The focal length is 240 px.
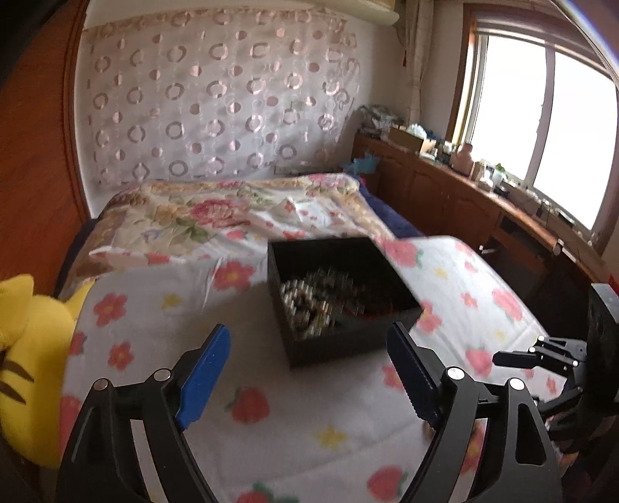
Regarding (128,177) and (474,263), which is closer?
(474,263)

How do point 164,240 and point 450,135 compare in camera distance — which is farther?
point 450,135

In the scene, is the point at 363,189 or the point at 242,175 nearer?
the point at 363,189

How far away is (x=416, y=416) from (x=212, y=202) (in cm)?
107.0

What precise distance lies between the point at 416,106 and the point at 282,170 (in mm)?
1348

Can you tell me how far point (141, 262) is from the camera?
50.9 centimetres

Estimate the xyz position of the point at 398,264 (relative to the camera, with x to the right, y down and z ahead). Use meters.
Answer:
(0.136, 0.002, 0.345)

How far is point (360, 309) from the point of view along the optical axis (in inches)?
9.86

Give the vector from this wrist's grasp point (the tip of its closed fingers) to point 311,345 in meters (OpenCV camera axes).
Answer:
(0.002, 0.028, 0.045)

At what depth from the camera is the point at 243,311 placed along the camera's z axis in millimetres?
244

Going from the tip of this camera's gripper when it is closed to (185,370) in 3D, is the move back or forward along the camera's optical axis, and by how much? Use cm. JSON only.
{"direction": "back", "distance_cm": 5.8}

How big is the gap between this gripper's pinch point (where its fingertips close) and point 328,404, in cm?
9.9

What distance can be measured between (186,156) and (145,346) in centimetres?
183.0

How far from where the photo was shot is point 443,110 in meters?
1.440

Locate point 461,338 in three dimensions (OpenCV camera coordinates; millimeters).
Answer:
(191, 94, 243)

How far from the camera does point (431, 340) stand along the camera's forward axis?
0.784 ft

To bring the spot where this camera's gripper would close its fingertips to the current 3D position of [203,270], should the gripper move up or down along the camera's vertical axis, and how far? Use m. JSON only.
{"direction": "up", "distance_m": 0.026}

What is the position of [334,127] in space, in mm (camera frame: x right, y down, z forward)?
(218, -1190, 1836)

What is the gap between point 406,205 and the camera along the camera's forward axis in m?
1.636

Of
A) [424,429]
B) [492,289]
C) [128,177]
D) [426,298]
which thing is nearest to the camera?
[424,429]

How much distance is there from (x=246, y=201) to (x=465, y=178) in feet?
4.448

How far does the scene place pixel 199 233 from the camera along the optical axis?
790 millimetres

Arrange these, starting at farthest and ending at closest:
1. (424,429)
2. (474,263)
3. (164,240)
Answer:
(164,240), (474,263), (424,429)

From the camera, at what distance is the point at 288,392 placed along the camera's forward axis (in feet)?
0.597

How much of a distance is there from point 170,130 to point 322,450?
1976 mm

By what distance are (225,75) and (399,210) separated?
1690 mm

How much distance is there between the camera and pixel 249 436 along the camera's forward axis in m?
0.146
